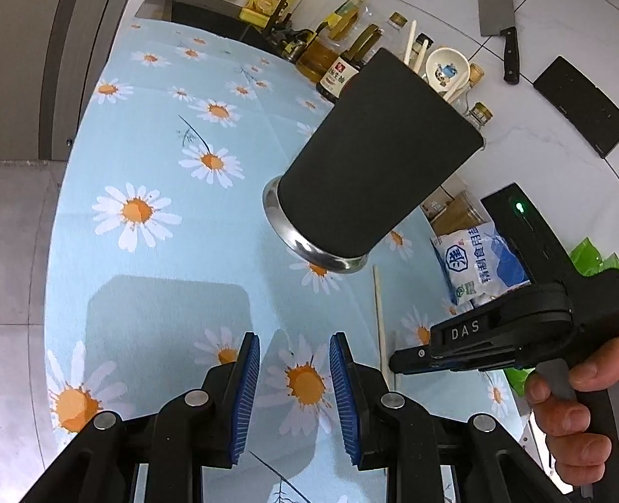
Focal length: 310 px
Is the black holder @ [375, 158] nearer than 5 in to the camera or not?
no
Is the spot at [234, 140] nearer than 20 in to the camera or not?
yes
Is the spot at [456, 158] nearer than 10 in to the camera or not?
yes
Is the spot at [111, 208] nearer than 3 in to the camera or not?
no
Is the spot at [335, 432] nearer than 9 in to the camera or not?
yes
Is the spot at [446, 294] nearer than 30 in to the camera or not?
yes
